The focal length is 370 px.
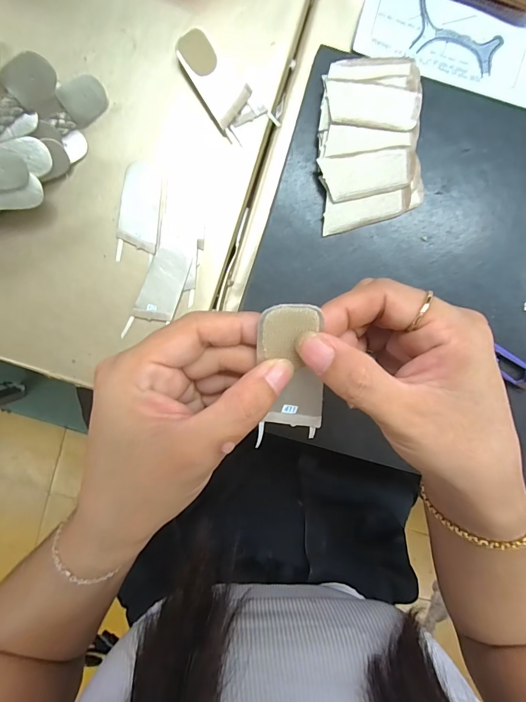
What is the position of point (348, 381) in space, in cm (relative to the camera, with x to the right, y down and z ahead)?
(3.5, 1.2, 15.2)

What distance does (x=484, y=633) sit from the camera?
26.5 cm

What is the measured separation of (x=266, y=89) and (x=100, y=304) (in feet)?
0.734

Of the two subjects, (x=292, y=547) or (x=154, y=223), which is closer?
(x=154, y=223)

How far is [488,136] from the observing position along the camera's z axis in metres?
0.291

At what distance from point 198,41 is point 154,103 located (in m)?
0.056

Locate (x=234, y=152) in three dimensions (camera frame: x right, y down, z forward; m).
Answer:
(-0.024, -0.166, 0.312)

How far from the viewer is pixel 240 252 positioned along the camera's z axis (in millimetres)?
325

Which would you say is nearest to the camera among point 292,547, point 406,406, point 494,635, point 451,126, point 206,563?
point 406,406

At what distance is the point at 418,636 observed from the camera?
8.82 inches

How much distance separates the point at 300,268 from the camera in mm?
303

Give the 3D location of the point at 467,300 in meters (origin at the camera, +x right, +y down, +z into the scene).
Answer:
(0.165, -0.041, 0.302)

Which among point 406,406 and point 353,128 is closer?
point 406,406

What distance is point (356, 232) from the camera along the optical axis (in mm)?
299

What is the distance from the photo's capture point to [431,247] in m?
0.300

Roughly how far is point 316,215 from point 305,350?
6.93 inches

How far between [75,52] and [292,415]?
33.4 cm

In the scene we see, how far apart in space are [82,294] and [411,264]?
27.3cm

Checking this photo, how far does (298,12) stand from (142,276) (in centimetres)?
24.8

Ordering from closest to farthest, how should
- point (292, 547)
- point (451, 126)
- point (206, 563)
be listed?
1. point (206, 563)
2. point (451, 126)
3. point (292, 547)

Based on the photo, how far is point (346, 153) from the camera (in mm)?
277

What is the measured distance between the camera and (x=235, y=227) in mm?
319
